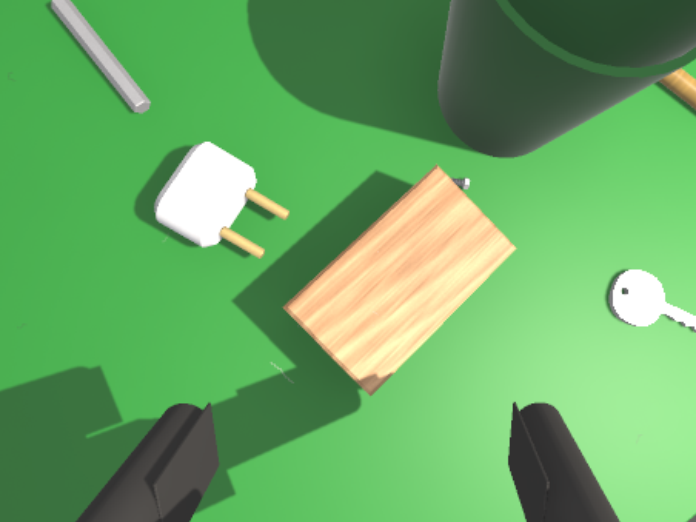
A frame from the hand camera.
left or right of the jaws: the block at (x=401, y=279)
Right.
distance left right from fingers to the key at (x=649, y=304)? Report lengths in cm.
13 cm right.
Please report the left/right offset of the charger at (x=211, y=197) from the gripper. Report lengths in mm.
62 mm left.
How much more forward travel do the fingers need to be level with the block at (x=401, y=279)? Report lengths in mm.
57 mm.
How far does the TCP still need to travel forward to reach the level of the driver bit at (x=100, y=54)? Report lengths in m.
0.10 m.
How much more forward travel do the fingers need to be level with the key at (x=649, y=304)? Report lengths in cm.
10 cm.
